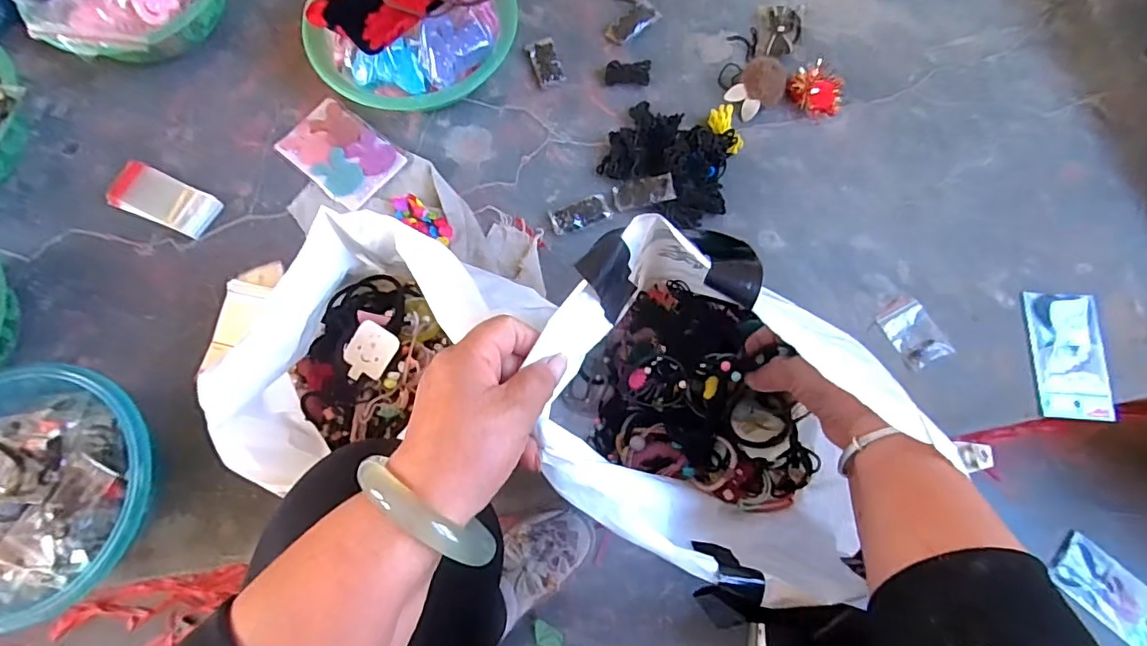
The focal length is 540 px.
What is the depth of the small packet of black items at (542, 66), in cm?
68.4
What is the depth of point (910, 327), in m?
0.585
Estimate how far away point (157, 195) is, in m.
0.620
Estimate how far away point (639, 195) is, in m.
0.620
